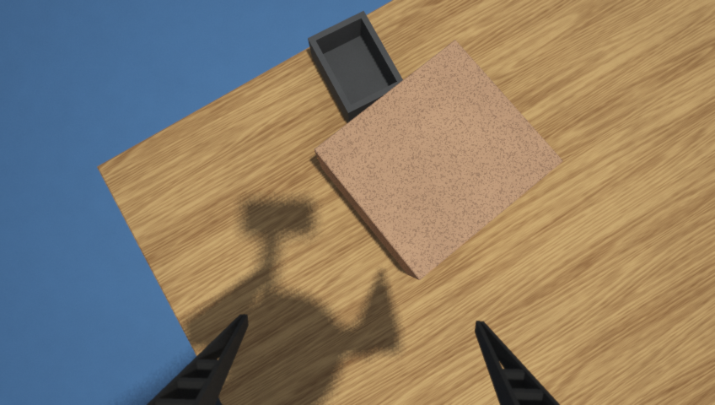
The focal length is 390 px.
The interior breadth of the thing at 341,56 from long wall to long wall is 4.8 cm.
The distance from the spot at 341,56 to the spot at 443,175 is 17.2 cm.
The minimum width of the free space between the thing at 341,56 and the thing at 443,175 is 0.6 cm.
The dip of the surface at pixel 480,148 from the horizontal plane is 0°.
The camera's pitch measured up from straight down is 7°.
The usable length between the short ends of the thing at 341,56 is 7.0 cm.
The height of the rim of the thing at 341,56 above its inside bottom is 2.9 cm.
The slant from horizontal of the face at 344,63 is 0°.
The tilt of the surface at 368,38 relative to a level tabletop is 88°.
